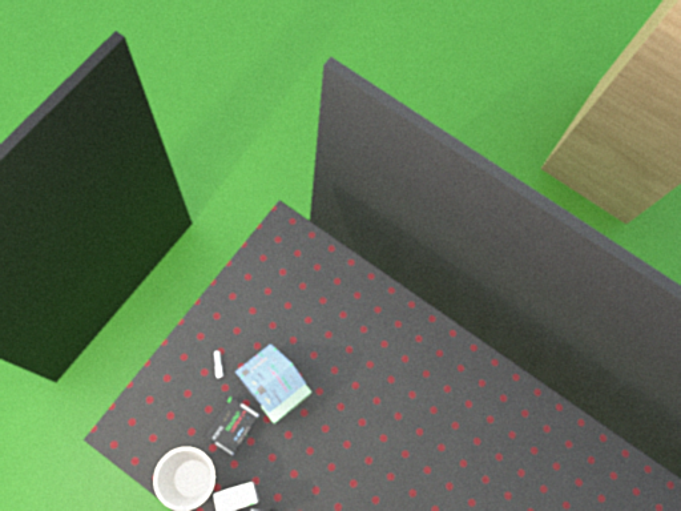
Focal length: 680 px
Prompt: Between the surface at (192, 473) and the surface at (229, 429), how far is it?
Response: roughly 93 mm

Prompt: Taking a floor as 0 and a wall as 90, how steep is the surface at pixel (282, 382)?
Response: roughly 39 degrees

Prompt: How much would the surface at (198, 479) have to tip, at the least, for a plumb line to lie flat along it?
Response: roughly 90 degrees

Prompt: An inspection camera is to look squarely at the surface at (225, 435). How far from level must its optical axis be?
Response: roughly 90 degrees

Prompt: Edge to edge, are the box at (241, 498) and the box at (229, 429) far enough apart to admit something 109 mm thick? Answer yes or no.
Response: no

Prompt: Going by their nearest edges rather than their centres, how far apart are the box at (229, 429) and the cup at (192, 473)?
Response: roughly 30 mm

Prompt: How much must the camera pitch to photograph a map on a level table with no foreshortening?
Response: roughly 19 degrees

